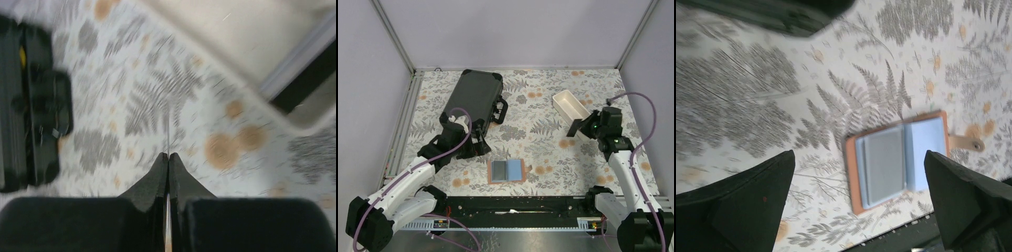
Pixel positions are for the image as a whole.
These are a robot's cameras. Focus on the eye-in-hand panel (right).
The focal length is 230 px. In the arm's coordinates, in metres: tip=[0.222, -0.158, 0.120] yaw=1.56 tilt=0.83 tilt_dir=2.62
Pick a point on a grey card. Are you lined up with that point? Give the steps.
Grey card: pixel (884, 165)
Spot straight below the gripper: (815, 130)
Offset right in the picture ≈ 0.082 m
Offset up in the picture ≈ -0.048 m
Picture right, in the arm's axes = (cos(yaw), sin(yaw)) = (cos(1.56), sin(1.56)) = (0.011, 1.000)
Picture up, in the arm's axes = (-sin(yaw), cos(yaw)) = (-1.000, 0.011)
Move = offset right * picture right + offset up * picture up = 0.082 * (0.011, 1.000) + (-0.048) * (-1.000, 0.011) = (0.049, 0.081) m
New position = tip + move = (0.222, -0.158) + (0.049, 0.081) = (0.271, -0.077) m
Length of the move = sqrt(0.049^2 + 0.081^2) = 0.095 m
Lined up (within 0.02 m)? 0.095 >= 0.02, so no
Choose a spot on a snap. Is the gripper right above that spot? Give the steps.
Snap: pixel (967, 142)
Spot straight below the gripper: (815, 130)
Offset right in the picture ≈ 0.220 m
Offset up in the picture ≈ -0.033 m
Picture right, in the arm's axes = (cos(yaw), sin(yaw)) = (cos(1.56), sin(1.56)) = (0.011, 1.000)
Picture up, in the arm's axes = (-sin(yaw), cos(yaw)) = (-1.000, 0.011)
Move = offset right * picture right + offset up * picture up = 0.220 * (0.011, 1.000) + (-0.033) * (-1.000, 0.011) = (0.035, 0.220) m
New position = tip + move = (0.222, -0.158) + (0.035, 0.220) = (0.257, 0.062) m
Length of the move = sqrt(0.035^2 + 0.220^2) = 0.223 m
Lined up (within 0.02 m)? 0.223 >= 0.02, so no
